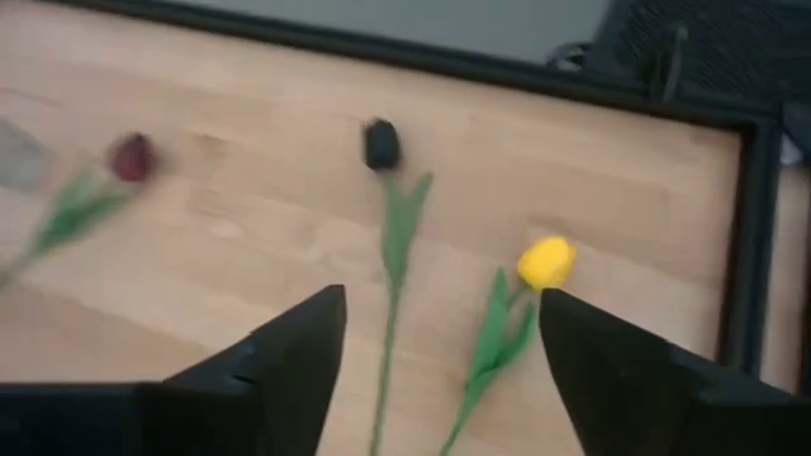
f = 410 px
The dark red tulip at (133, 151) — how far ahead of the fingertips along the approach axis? About 0.284 m.
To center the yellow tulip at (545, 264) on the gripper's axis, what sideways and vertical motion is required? Right: 0.094 m, down: 0.077 m.
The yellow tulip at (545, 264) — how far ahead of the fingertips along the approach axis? About 0.186 m.
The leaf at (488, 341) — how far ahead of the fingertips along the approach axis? About 0.177 m.
